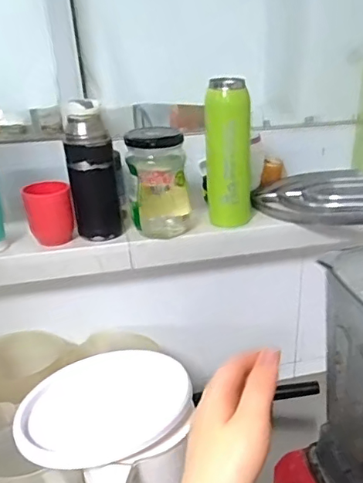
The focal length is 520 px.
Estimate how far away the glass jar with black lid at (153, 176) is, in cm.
76.8
